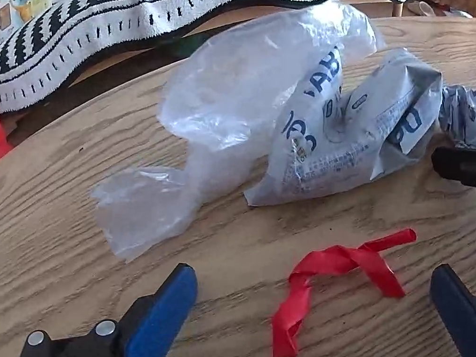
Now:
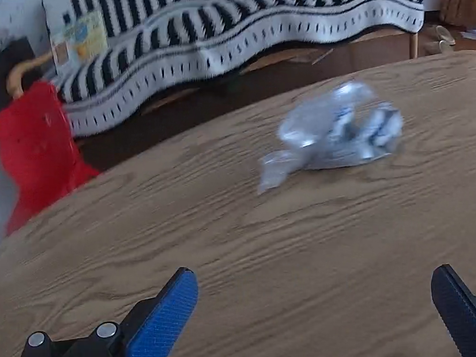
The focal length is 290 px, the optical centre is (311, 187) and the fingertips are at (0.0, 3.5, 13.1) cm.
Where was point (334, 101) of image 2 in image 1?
[311, 41]
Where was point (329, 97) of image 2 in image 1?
[302, 31]
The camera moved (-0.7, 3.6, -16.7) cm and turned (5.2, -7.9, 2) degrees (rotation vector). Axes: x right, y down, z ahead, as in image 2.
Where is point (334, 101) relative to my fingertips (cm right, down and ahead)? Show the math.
Match in image 1: (311, 41)
Lens distortion: too large to triangulate
Depth ≈ 27.0 cm
Right of the camera ≈ 2.2 cm
Down from the camera ≈ -8.2 cm
Offset = (right, down, depth) - fingertips = (2.2, -8.2, 27.0) - (0.0, 3.5, 13.1) = (2.2, -11.7, 13.9) cm
Between the fingers? no
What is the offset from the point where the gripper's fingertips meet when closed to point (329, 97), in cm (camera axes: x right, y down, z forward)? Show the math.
Match in image 1: (302, 31)
Lens distortion: too large to triangulate
Depth ≈ 27.5 cm
Right of the camera ≈ 1.7 cm
Down from the camera ≈ -8.8 cm
Offset = (right, down, depth) - fingertips = (1.7, -8.8, 27.5) - (0.0, 3.5, 13.1) = (1.7, -12.3, 14.4) cm
Between the fingers? no
